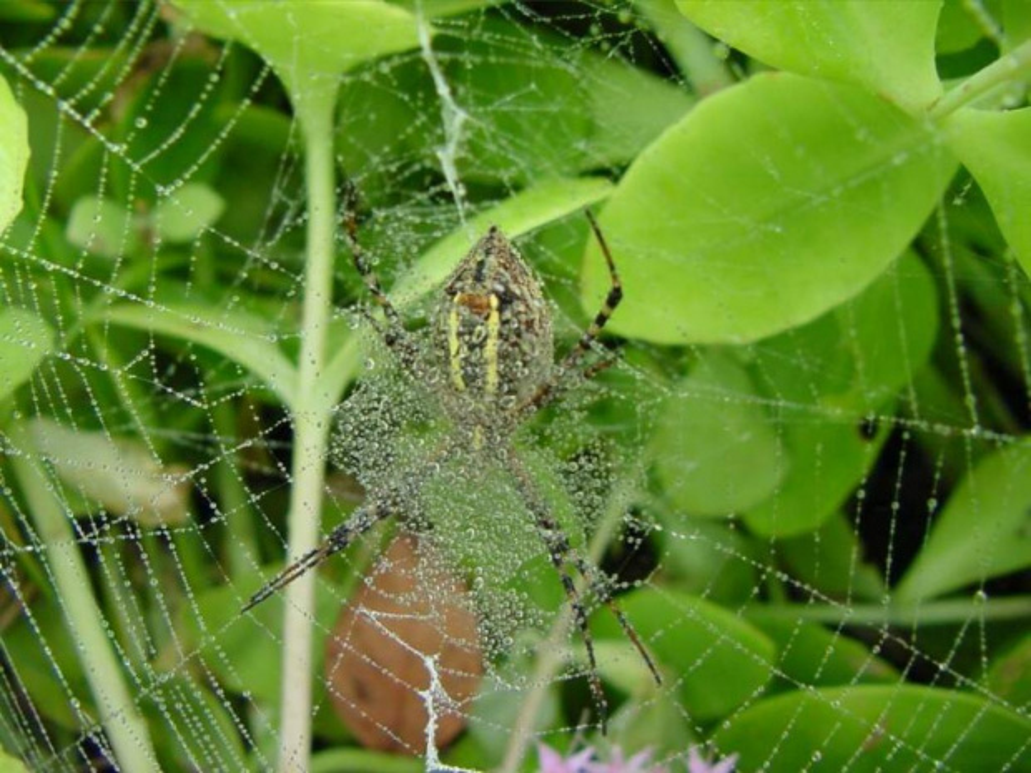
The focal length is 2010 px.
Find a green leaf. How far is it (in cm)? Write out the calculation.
Location: (765, 210)
Edges: (582, 296), (932, 130)
Size in pixels = √((932 − 582)² + (296 − 130)²) = 387 px
Actual size ≈ 3.6 cm
Depth = focal length × actual size ÷ size in pixels = 2010 × 3.6 ÷ 387 = 18.7 cm
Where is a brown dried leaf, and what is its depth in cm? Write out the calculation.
Location: (399, 647)
Edges: (389, 750), (419, 542)
Size in pixels = √((419 − 389)² + (750 − 542)²) = 210 px
Actual size ≈ 2.2 cm
Depth = focal length × actual size ÷ size in pixels = 2010 × 2.2 ÷ 210 = 21.1 cm
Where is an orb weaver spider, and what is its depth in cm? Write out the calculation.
Location: (488, 401)
Edges: (478, 241), (602, 730)
Size in pixels = √((602 − 478)² + (730 − 241)²) = 504 px
Actual size ≈ 5.0 cm
Depth = focal length × actual size ÷ size in pixels = 2010 × 5.0 ÷ 504 = 19.9 cm
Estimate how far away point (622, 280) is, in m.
0.193
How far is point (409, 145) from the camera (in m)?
0.225
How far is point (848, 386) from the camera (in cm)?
21.3
